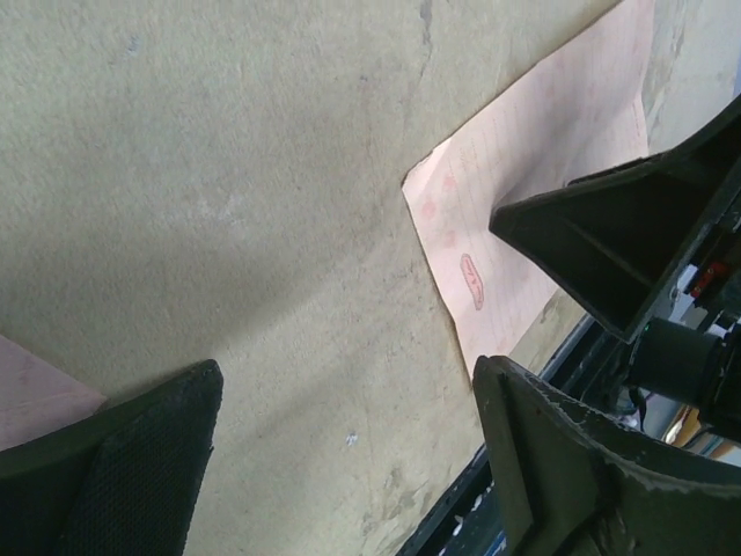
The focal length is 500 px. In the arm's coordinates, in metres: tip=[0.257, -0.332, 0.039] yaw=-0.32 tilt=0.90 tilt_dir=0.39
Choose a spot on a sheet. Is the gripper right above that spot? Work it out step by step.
Sheet: pixel (557, 130)
Where the gripper would land: (295, 333)
Gap right in the image ≈ 0.168 m
Gap up in the image ≈ 0.066 m
Image right, in the arm's axes = (cos(yaw), sin(yaw)) = (cos(-0.32), sin(-0.32)) = (0.949, -0.315)
Image up, in the arm's axes = (-sin(yaw), cos(yaw)) = (0.315, 0.949)
Move = gap right × image right + gap up × image up = 0.168 × (0.949, -0.315) + 0.066 × (0.315, 0.949) = (0.180, 0.010) m
New position = tip + move = (0.257, -0.332) + (0.180, 0.010) = (0.437, -0.322) m
Length of the move = √(0.180² + 0.010²) = 0.180 m
Lined up (within 0.02 m)? 0.180 ≥ 0.02, so no
